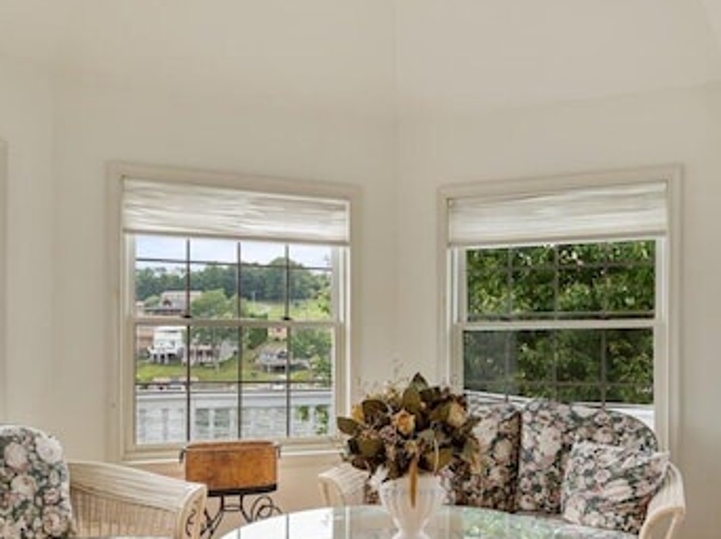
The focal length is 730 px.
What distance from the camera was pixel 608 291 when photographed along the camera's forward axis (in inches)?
152

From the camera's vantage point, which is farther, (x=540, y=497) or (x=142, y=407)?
(x=142, y=407)

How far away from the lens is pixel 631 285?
380 centimetres

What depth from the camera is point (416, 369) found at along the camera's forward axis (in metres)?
4.31

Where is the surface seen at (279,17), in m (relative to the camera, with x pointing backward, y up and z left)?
(-4.09, 1.29, 0.40)

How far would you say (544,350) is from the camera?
13.1 ft

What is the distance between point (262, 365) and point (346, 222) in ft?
3.15

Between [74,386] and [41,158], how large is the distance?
112cm

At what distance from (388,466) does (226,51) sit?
2767 mm

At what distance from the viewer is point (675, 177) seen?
368cm

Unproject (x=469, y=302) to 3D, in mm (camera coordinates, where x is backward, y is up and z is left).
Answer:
(-4258, -196, -640)

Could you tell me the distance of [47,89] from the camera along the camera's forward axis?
12.8 ft

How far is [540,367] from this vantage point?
399 cm

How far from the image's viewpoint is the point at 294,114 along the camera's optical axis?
14.3 ft

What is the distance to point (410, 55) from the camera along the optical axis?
4274 mm

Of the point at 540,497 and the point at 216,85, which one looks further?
the point at 216,85

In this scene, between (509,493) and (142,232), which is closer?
(509,493)

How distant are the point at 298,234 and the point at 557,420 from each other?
5.93 feet

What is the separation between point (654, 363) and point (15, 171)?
10.7 feet

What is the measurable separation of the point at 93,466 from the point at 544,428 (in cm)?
206

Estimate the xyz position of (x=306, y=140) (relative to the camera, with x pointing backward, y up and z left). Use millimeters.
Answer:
(-4353, 719, 290)
